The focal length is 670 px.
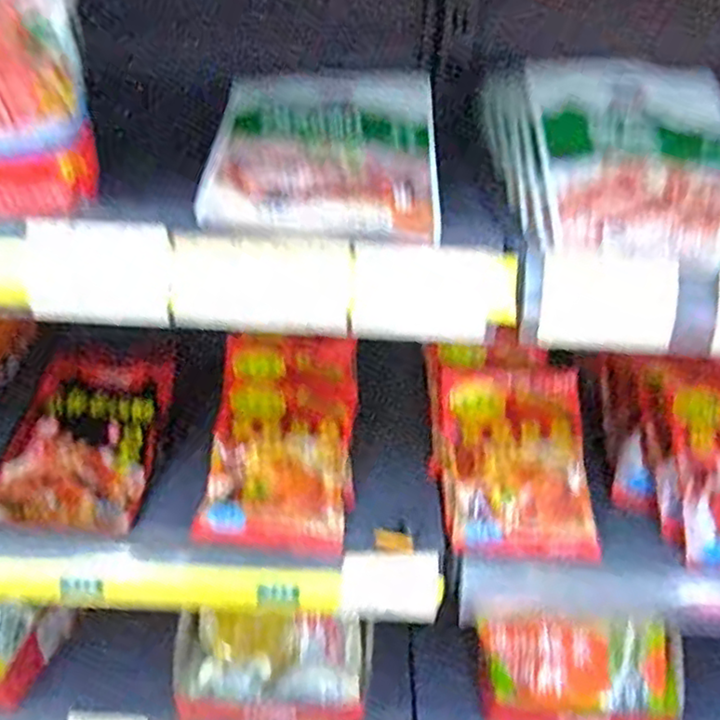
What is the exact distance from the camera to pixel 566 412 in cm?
52.8

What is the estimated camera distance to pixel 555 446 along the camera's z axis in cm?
51.3

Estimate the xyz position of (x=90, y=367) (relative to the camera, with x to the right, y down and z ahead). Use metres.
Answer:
(-0.236, 0.007, 0.591)

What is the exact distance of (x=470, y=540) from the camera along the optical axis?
493 mm

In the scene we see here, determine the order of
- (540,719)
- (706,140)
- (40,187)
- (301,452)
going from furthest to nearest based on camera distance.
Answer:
(540,719), (301,452), (706,140), (40,187)

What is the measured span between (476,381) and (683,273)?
20.6 cm

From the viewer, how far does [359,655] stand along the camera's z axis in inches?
24.75

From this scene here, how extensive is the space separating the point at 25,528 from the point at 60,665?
0.229 meters

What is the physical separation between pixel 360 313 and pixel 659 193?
0.182 metres

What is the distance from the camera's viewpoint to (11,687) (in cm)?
62.5

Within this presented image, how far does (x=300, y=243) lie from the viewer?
1.132 ft

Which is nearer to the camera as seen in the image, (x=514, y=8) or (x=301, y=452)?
(x=514, y=8)

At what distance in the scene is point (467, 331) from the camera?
0.353 metres

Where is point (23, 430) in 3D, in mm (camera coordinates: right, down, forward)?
(-270, 56, 540)

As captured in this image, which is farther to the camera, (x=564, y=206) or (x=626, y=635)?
(x=626, y=635)

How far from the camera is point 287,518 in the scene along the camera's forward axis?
0.488 metres

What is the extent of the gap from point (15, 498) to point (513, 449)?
1.220ft

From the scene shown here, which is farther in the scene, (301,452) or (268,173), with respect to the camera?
(301,452)

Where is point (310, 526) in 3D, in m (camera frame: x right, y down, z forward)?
(-0.036, 0.120, 0.486)

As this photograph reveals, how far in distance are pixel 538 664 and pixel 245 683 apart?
266 millimetres

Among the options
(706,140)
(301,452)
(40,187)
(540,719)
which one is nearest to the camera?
(40,187)

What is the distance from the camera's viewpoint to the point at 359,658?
62.9 centimetres

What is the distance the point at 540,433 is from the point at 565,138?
22.4cm
